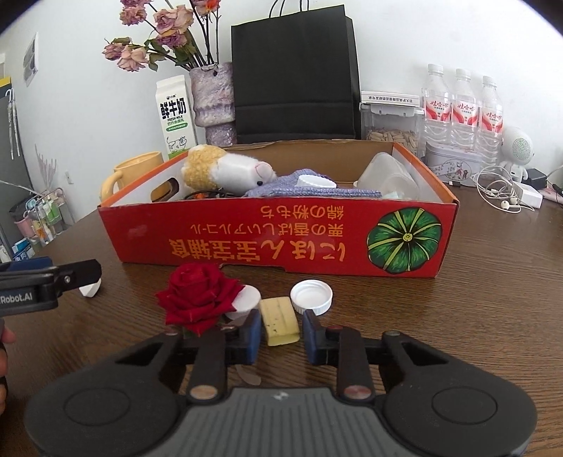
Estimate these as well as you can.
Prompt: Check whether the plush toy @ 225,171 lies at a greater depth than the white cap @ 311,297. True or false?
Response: true

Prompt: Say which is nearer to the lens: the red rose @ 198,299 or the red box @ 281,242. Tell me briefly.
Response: It's the red rose.

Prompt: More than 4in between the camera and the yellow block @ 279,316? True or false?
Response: true

